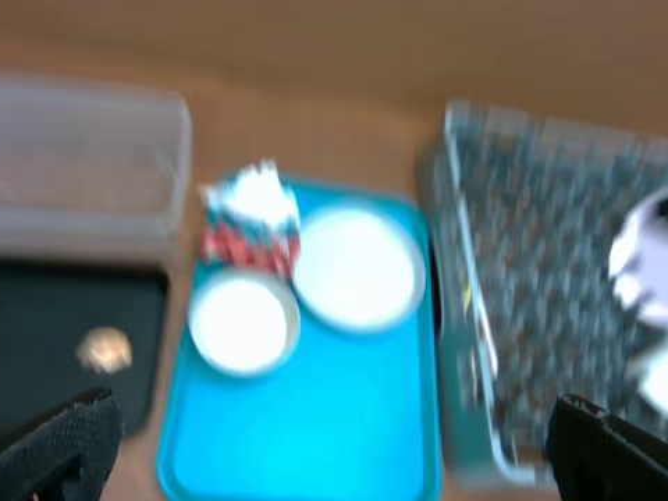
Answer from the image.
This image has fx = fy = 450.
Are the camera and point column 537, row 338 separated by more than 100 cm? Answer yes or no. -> no
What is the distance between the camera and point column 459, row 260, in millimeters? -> 557 mm
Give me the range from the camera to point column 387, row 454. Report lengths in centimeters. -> 50.6 cm
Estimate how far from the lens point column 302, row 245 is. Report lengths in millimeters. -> 606 mm
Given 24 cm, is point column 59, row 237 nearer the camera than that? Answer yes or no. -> no
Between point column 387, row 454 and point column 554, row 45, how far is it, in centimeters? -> 64.4 cm
